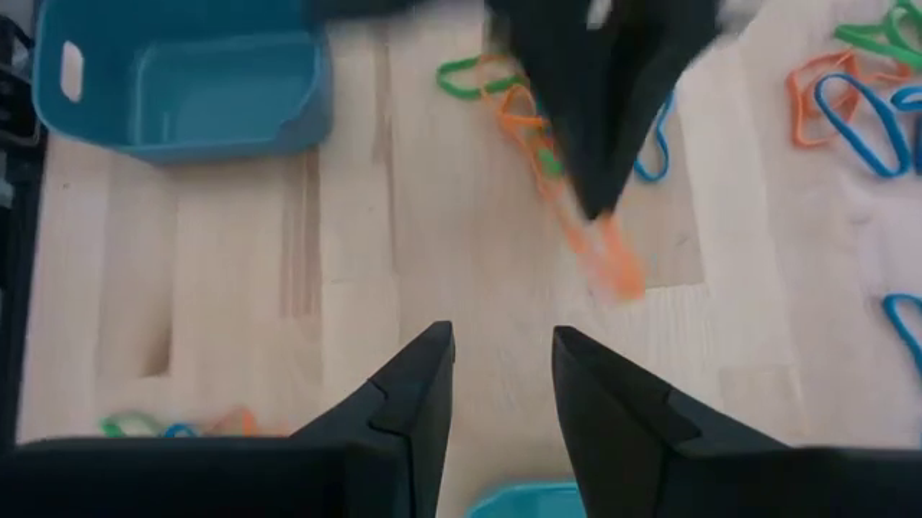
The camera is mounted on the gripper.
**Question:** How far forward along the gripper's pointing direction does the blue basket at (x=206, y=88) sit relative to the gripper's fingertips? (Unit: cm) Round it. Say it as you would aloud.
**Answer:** Twenty-three centimetres

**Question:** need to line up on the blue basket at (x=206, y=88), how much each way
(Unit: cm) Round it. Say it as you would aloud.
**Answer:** Left by eighteen centimetres, up by six centimetres

